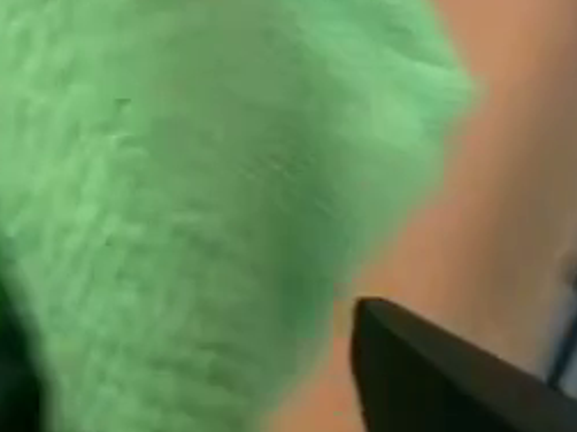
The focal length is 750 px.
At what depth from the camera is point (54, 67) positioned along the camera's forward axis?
0.245ft

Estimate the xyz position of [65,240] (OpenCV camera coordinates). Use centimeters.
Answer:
(-2.3, 0.3, 7.5)

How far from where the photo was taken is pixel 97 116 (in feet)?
0.248

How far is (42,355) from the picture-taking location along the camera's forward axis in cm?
7.7

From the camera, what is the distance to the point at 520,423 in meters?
0.074

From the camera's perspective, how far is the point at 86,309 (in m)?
0.075

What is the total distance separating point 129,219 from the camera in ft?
0.250

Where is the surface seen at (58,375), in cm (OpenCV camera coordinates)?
(-2.4, 1.7, 7.6)

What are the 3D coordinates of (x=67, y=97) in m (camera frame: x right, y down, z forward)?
(-0.023, -0.012, 0.075)

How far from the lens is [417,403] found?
0.292ft

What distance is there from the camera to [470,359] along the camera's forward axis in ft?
0.291

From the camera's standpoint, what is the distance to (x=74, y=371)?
0.247ft
